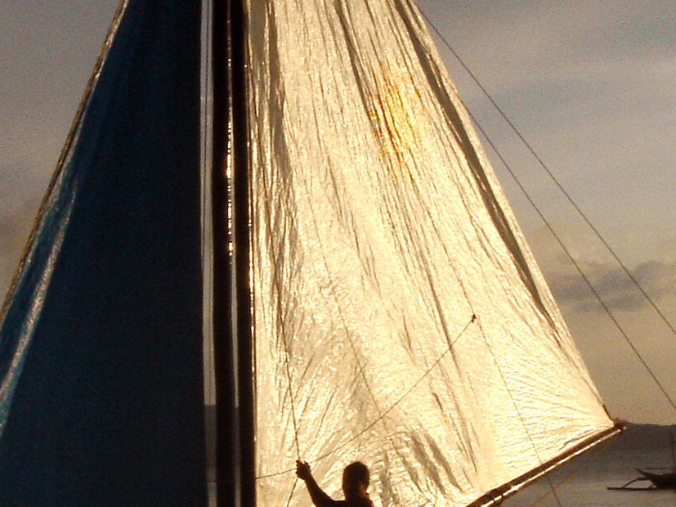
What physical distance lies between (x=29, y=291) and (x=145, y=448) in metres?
1.37

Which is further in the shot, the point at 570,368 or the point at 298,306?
the point at 570,368

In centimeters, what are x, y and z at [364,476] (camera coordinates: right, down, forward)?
(20, 165, 835)

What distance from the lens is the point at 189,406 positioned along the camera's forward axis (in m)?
8.13

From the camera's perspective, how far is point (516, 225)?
36.8ft

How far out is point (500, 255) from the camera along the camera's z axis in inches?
429

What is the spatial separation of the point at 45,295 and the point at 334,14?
3720 mm

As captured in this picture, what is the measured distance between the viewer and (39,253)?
7.95 metres

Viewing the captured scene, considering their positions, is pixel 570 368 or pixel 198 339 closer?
pixel 198 339

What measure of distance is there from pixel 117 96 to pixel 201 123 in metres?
0.69

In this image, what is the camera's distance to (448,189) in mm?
10638

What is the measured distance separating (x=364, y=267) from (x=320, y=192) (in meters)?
0.75

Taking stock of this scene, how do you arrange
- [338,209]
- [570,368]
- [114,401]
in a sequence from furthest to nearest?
[570,368]
[338,209]
[114,401]

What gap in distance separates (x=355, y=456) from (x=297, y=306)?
1299mm

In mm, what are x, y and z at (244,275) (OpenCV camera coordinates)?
(-687, 162, 8287)

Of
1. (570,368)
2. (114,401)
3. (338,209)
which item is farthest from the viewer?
(570,368)

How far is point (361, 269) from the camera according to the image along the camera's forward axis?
30.8ft

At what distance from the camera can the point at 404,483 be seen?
9133 mm

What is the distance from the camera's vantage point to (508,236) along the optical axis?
36.3 feet

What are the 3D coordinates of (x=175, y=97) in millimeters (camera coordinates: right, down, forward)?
(-1252, -1190, 8716)

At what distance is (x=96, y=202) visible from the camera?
8216 mm

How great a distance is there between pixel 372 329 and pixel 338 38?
2.55 meters

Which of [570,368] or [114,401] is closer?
[114,401]
